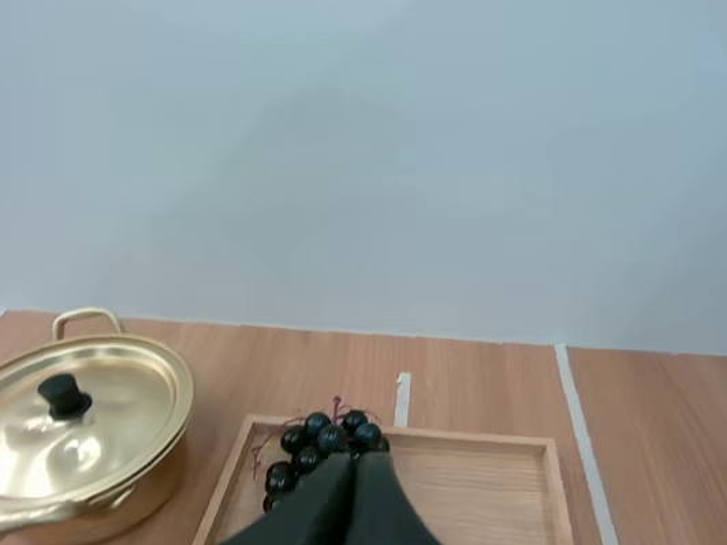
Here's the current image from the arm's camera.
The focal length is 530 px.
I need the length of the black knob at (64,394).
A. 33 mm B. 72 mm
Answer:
A. 33 mm
